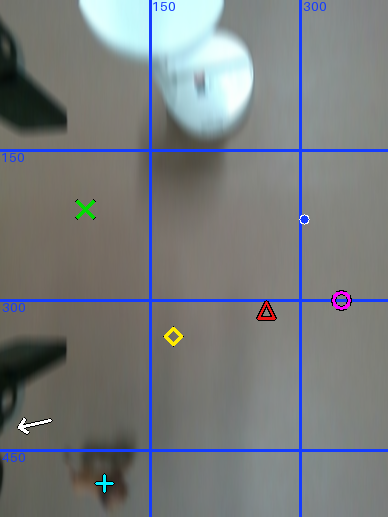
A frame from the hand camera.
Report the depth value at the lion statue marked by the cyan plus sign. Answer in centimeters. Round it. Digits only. 47
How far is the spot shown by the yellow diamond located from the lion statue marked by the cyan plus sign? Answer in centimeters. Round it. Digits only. 22
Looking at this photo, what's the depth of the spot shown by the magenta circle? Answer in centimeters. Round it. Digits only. 46
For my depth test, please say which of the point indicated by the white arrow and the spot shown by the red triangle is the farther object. point indicated by the white arrow
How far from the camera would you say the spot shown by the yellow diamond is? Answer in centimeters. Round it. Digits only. 50
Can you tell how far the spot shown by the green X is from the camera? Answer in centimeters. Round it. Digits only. 53
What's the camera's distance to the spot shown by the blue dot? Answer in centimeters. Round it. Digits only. 46
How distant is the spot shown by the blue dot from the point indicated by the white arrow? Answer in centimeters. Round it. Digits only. 54
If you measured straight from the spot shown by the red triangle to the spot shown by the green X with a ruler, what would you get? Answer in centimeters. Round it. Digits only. 30
